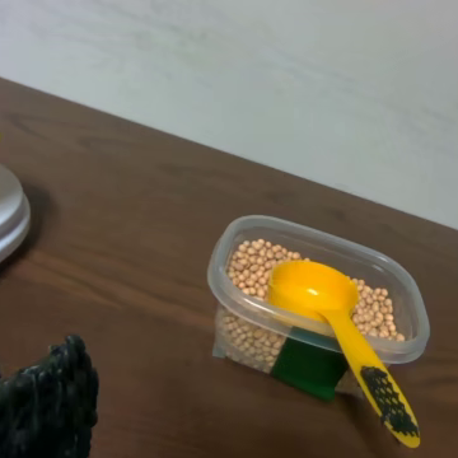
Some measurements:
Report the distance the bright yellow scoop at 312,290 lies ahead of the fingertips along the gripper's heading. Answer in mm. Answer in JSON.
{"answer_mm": 185}

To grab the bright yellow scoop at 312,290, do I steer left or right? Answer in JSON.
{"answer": "right"}

